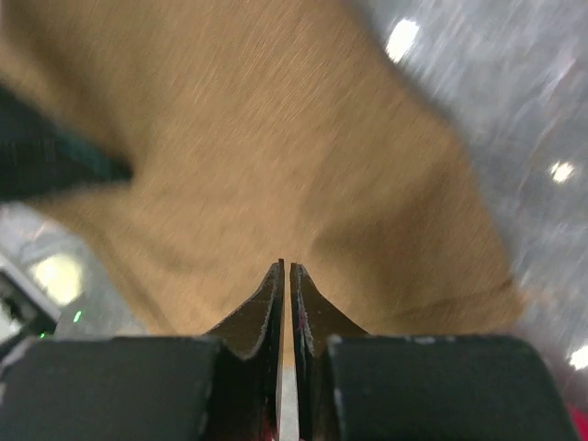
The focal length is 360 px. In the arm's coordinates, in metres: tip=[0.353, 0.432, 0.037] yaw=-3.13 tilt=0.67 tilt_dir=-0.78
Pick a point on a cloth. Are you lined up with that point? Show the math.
Cloth: pixel (274, 140)
Going straight down, the gripper lands at: (313, 248)
Offset right in the image ~ -0.018 m
Offset up in the image ~ 0.049 m
Image right, in the arm's axes = (cos(yaw), sin(yaw)) = (cos(-3.13), sin(-3.13)) = (-1.000, -0.012)
Image up, in the arm's axes = (-sin(yaw), cos(yaw)) = (0.012, -1.000)
Move = offset right * image right + offset up * image up = -0.018 * (-1.000, -0.012) + 0.049 * (0.012, -1.000) = (0.019, -0.049) m
New position = tip + move = (0.353, 0.432) + (0.019, -0.049) = (0.372, 0.383) m
Distance to move = sqrt(0.019**2 + (-0.049)**2) = 0.053 m
Lined up (within 0.02 m)? 0.053 >= 0.02, so no
